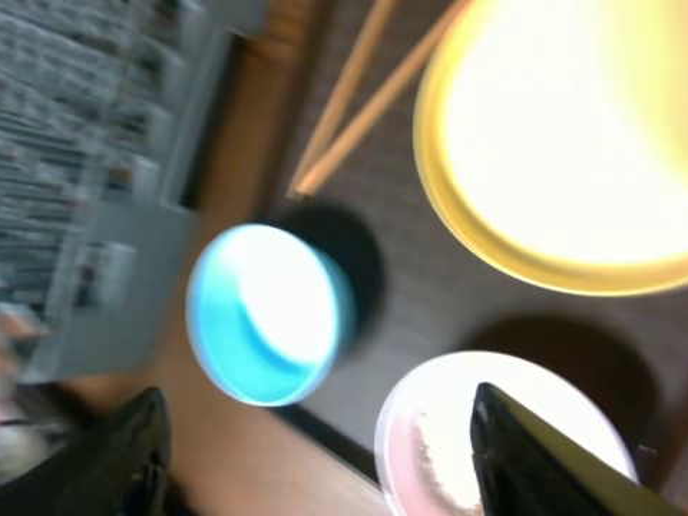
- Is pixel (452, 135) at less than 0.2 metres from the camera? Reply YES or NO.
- NO
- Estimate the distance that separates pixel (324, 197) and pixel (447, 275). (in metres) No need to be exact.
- about 0.11 metres
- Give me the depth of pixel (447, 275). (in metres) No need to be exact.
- about 0.30 metres
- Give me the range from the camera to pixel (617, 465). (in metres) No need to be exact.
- about 0.22 metres
